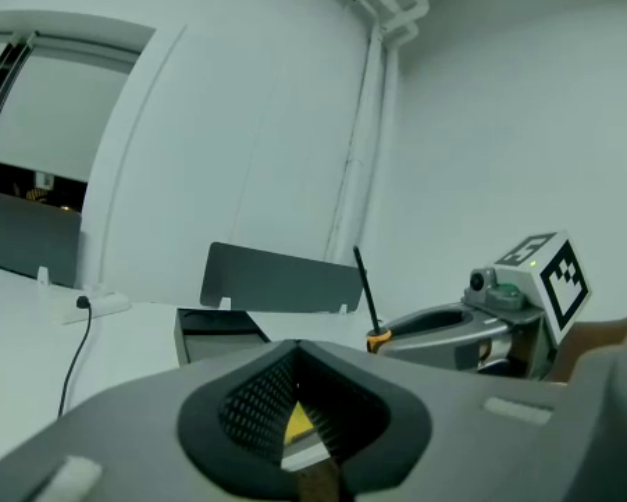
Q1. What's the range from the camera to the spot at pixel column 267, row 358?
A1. 8.9 centimeters.

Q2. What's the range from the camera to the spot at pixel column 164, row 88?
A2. 54.9 centimeters.

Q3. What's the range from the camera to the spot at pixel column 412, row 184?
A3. 113.5 centimeters.

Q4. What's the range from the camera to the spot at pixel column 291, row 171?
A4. 92.3 centimeters.

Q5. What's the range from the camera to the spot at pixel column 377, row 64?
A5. 109.8 centimeters.

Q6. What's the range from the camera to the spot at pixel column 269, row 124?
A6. 82.2 centimeters.

